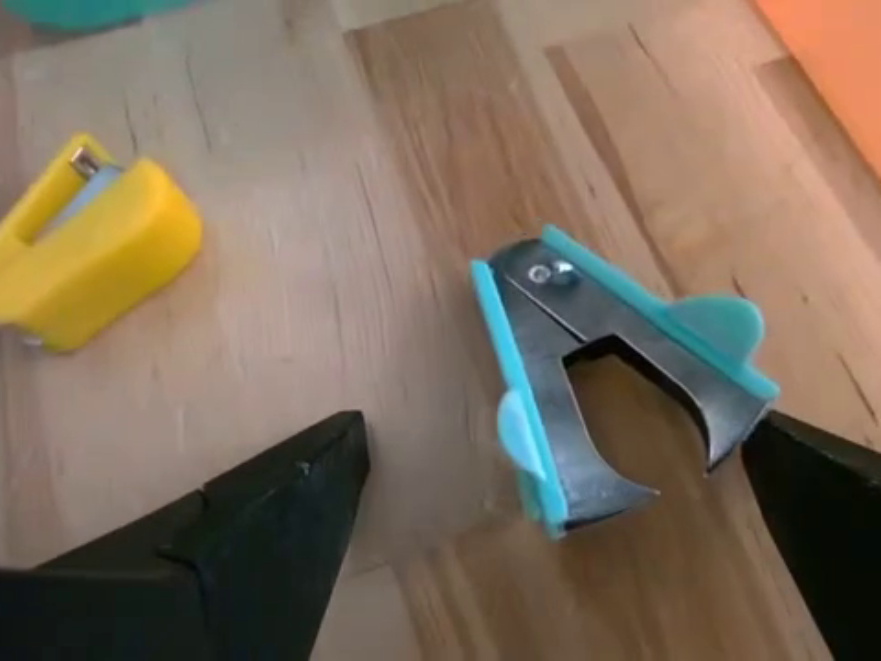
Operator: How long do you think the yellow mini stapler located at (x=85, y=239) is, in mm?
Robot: 36 mm
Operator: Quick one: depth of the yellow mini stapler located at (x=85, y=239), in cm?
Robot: 10.0 cm
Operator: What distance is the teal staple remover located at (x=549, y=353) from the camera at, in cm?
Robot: 9.9 cm
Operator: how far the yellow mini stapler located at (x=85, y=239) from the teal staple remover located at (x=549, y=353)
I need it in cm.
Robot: 8.1 cm
